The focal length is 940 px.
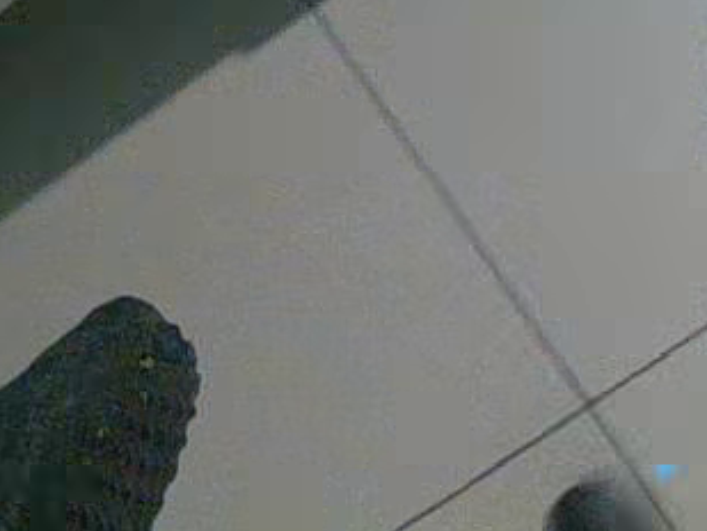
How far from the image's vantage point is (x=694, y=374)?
0.62m

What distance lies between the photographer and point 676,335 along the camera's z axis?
0.64m

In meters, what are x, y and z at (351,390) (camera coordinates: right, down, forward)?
(-0.001, 0.092, 0.681)

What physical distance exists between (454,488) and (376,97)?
0.970ft

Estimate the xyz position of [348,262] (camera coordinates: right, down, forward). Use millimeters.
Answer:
(-3, -2, 695)

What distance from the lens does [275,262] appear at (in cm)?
70.7

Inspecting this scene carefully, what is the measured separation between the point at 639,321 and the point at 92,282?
0.42 meters

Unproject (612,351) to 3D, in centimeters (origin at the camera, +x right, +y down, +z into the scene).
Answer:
(18.1, 6.0, 64.2)

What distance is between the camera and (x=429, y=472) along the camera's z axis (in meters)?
0.66

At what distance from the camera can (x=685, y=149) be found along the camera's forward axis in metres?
0.66

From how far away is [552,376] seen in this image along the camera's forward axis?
0.65 meters

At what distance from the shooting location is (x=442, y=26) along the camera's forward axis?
706mm

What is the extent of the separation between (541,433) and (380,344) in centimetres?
13.2

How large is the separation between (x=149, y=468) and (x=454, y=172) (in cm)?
60.8

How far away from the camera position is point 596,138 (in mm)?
669

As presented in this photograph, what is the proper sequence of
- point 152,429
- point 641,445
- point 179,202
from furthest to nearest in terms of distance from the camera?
point 179,202 > point 641,445 > point 152,429

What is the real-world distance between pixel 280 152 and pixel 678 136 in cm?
29.6

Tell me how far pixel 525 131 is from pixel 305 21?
19.4 centimetres

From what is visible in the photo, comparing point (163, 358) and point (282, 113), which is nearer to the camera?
point (163, 358)

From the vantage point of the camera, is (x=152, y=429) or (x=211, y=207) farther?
(x=211, y=207)

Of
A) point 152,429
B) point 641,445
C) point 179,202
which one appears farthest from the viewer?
point 179,202

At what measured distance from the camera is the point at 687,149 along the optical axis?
65.6 cm
